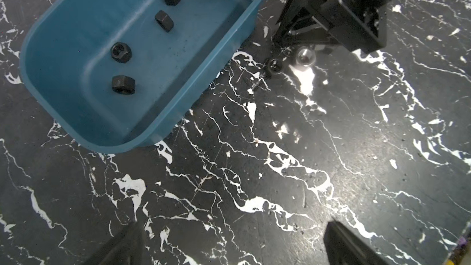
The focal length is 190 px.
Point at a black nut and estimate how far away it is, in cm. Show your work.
Position in the image: (121, 53)
Endpoints: (113, 45), (128, 60)
Size in pixels = √((128 − 113)² + (60 − 45)²) = 21 px
Real size ≈ 2.5 cm
Distance = focal length × real size / size in pixels = 190 × 2.5 / 21 = 22.6 cm
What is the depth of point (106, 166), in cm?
22.5
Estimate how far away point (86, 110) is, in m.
0.23
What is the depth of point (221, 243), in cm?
20.3
